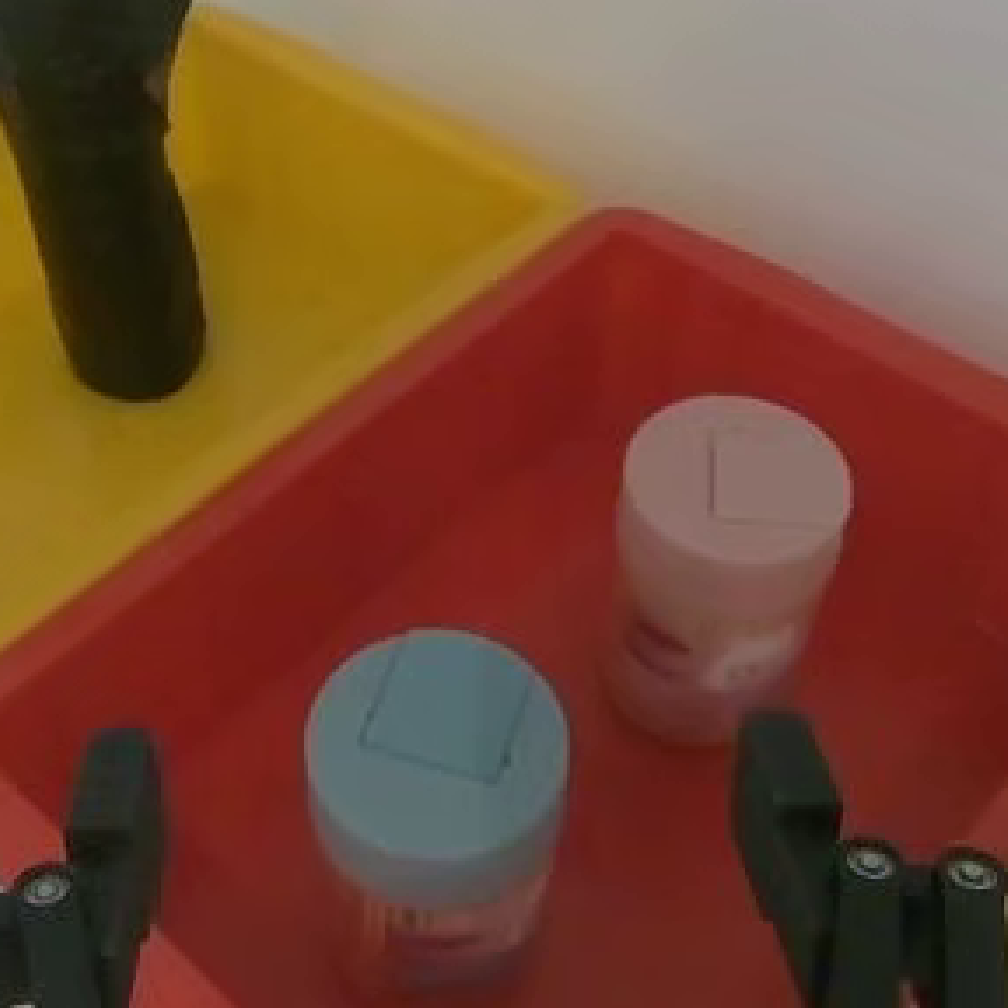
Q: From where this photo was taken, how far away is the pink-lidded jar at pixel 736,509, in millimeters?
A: Approximately 304 mm.
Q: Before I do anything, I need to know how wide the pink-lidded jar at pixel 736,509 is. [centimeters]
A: Approximately 4.8 cm.
